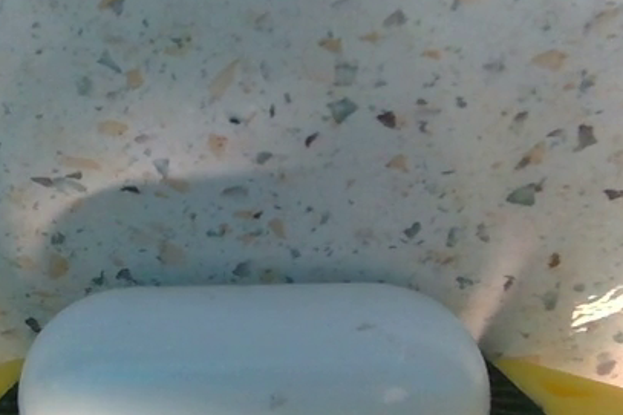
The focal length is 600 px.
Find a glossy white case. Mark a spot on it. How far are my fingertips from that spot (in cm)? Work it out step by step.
Where the fingertips would meet: at (263, 389), depth ≈ 9.3 cm
Glossy white case: at (253, 398), depth ≈ 7.1 cm
Ahead = object depth - fingertip depth = 7.1 - 9.3 = -2.2 cm
Right of the fingertips ≈ -0.2 cm
Down from the fingertips ≈ -0.7 cm
Distance = √(ahead² + right² + down²) = √((-2.2)² + (-0.2)² + (-0.7)²) = 2.3 cm
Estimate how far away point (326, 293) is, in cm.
7.8
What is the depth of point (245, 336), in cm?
7.3
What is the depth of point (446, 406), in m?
0.072
